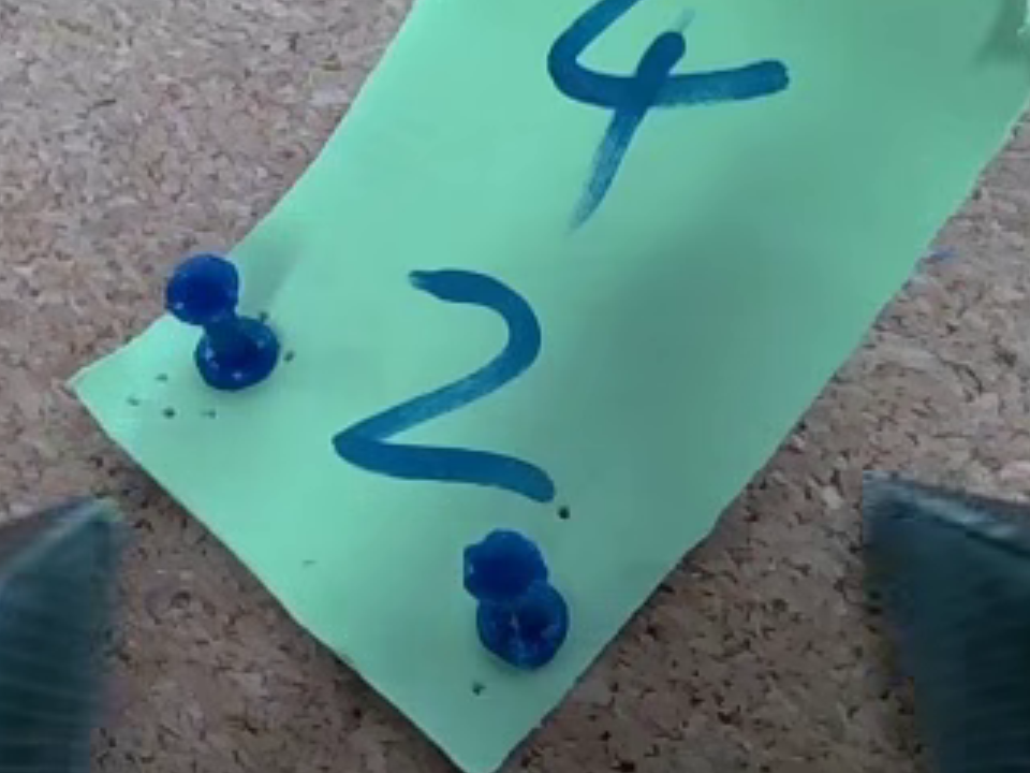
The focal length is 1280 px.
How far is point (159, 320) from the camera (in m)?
0.126
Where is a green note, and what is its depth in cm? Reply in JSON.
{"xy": [703, 172], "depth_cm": 12.6}
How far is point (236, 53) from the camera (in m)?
0.141
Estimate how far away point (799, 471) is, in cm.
11.4
